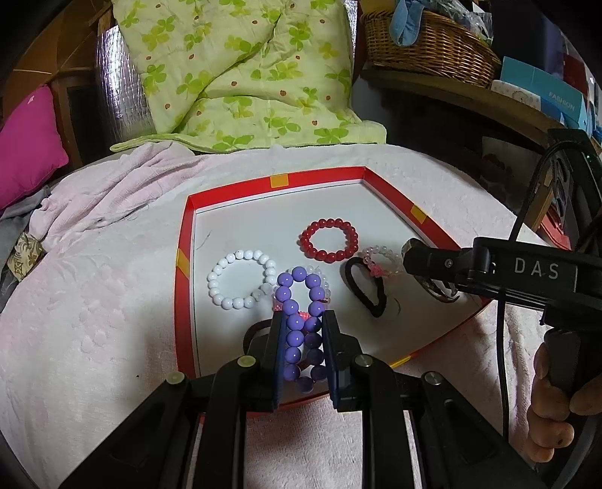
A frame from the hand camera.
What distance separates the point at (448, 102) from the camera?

431 millimeters

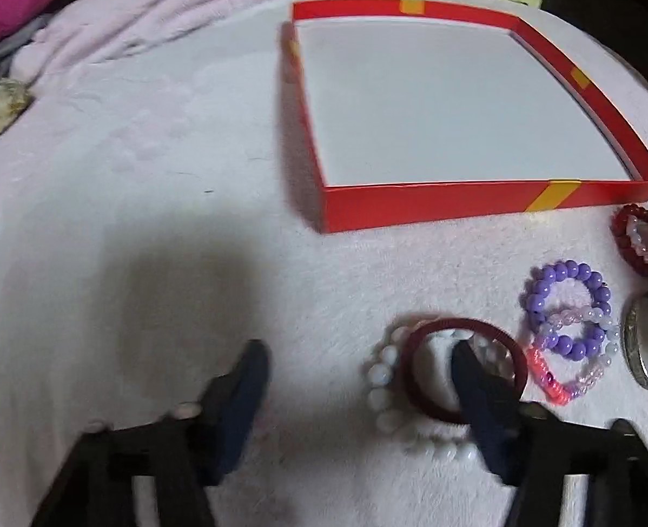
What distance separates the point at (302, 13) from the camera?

261 millimeters

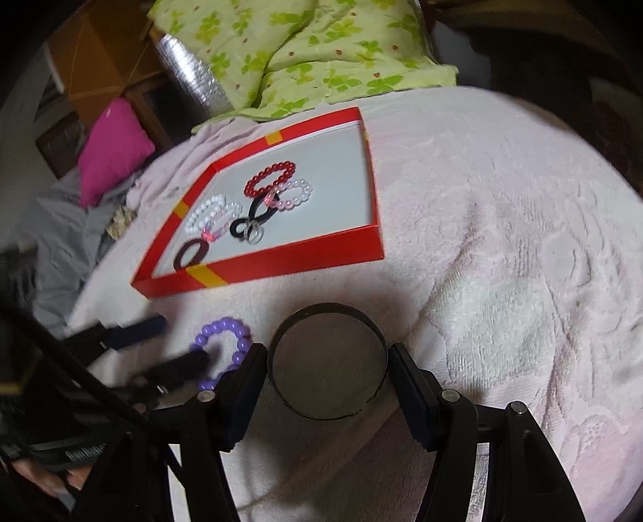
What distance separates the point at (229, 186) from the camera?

312 millimeters

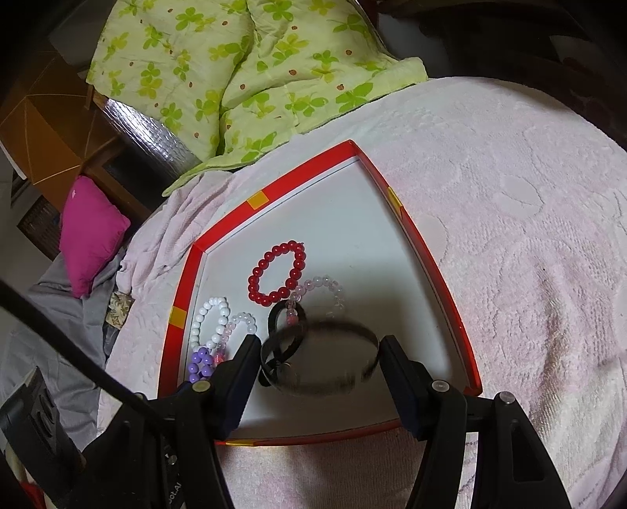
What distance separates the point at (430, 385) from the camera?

76 millimeters

